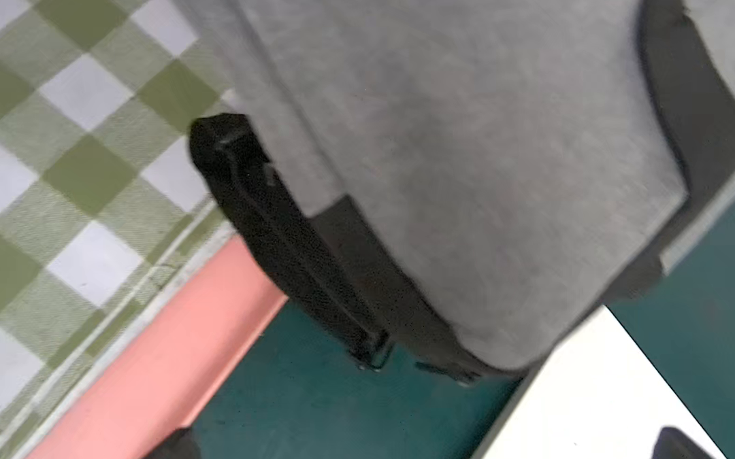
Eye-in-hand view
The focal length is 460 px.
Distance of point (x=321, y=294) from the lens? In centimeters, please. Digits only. 19.1
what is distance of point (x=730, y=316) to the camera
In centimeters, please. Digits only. 28.5
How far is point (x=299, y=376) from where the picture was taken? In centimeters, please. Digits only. 21.8
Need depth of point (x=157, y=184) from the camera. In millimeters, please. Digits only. 203
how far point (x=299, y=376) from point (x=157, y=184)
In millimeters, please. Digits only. 99
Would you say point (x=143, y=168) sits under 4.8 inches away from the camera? No
